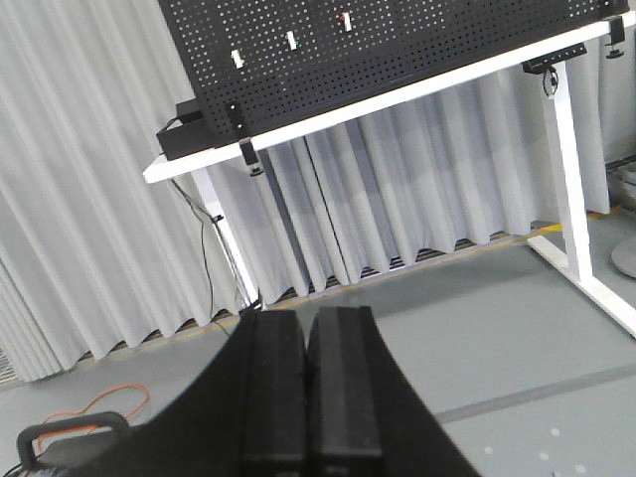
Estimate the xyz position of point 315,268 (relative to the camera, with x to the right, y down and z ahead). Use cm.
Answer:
(3.1, 21.3, 200.1)

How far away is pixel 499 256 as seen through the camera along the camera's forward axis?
1897 mm

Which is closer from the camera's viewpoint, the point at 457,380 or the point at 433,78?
the point at 433,78

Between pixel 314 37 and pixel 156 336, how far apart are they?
5.080 ft

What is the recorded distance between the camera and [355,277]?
2.007 meters

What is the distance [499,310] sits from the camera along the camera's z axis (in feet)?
5.271

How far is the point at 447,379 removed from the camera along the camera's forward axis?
4.599ft

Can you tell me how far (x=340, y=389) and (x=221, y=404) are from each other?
0.81 inches

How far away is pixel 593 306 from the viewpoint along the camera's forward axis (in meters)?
1.490

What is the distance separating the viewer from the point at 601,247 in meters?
1.763

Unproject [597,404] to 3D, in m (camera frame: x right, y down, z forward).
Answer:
(0.689, 0.448, 1.171)

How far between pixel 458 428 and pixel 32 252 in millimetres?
1710

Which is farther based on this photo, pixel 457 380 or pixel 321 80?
pixel 457 380

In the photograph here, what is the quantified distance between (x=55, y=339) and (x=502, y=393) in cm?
174.2

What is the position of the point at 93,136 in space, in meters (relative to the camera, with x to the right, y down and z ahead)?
(-0.810, -0.304, 1.856)

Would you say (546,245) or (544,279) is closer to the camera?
(544,279)

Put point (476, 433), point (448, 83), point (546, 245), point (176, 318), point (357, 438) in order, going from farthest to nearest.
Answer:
point (176, 318) > point (546, 245) > point (476, 433) > point (448, 83) > point (357, 438)

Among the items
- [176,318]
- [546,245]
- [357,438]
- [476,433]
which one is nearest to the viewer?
[357,438]

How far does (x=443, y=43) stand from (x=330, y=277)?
1.179 meters

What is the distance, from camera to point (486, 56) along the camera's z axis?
1.125m

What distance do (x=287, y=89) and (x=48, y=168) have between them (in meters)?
1.199

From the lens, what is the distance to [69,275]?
6.621 feet

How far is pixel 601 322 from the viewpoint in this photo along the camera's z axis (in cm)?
141.8
